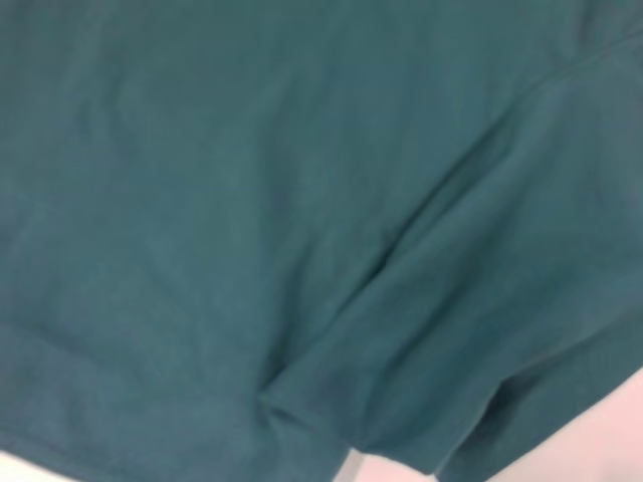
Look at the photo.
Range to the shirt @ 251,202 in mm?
232 millimetres
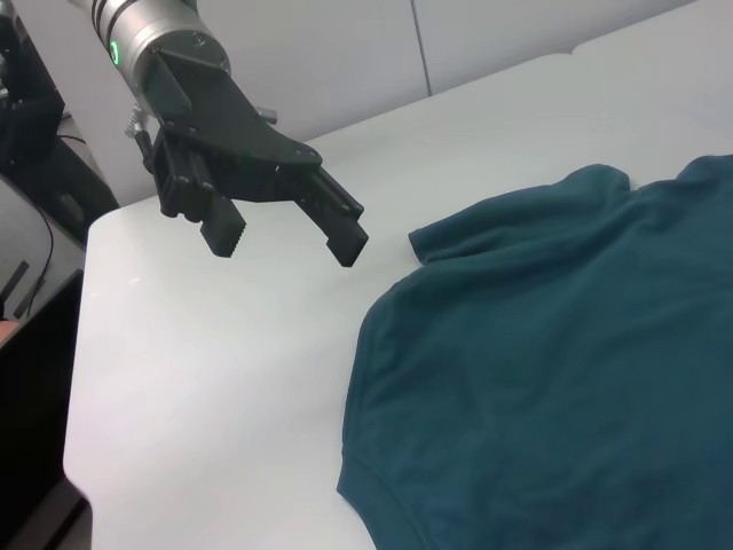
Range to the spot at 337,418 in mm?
457 millimetres
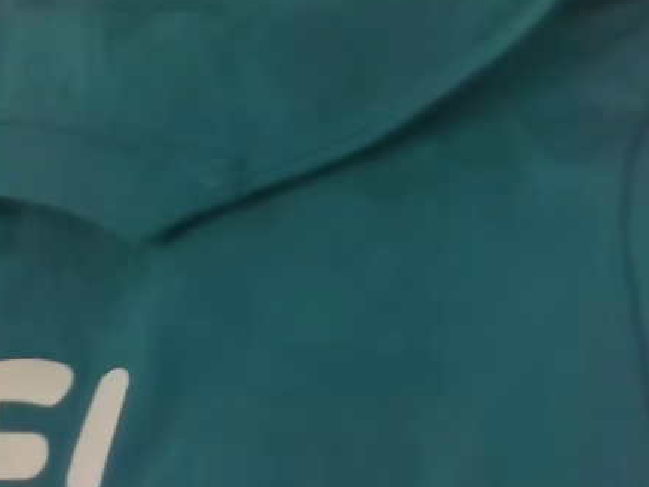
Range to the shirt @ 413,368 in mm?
223 millimetres
